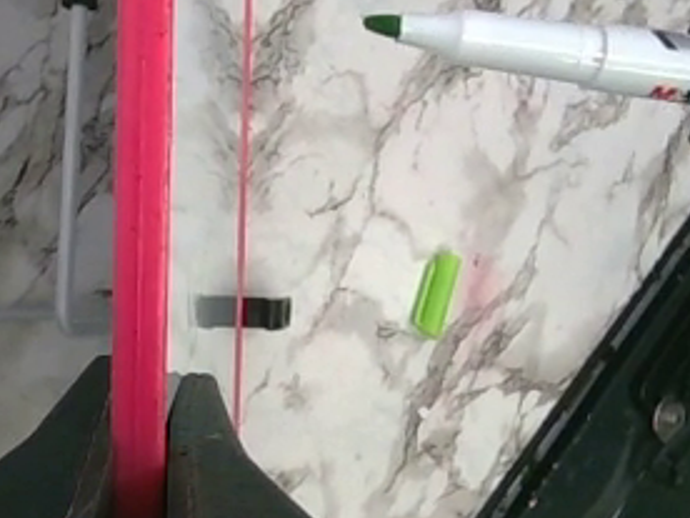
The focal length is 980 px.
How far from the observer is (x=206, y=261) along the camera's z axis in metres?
0.415

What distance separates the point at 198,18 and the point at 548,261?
0.829ft

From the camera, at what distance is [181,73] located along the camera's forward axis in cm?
40.1

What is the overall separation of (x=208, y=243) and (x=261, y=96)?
69 millimetres

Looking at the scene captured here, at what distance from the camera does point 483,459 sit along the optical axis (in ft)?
1.768

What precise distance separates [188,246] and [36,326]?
75 millimetres

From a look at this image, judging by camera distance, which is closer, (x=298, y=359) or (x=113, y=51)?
(x=113, y=51)

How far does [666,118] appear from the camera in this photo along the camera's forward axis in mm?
622

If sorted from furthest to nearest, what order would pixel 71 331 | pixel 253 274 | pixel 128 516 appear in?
pixel 253 274
pixel 71 331
pixel 128 516

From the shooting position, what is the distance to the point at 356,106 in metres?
0.464

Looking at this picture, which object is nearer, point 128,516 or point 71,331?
point 128,516

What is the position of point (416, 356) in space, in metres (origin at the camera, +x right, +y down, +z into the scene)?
(0.034, 0.049, 0.500)

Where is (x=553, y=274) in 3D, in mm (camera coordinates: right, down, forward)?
(113, 8, 565)

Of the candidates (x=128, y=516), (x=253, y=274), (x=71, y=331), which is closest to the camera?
(x=128, y=516)

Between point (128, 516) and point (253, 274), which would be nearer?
point (128, 516)

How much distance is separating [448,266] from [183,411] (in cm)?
39.6

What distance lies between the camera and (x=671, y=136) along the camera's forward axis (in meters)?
0.628

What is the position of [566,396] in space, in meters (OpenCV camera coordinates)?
(0.123, 0.078, 0.581)

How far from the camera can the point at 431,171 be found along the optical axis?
0.498 m

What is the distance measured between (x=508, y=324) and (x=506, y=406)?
4.5 cm

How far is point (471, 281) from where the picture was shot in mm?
522

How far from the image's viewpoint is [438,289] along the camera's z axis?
1.647ft

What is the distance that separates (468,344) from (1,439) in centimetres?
25.6
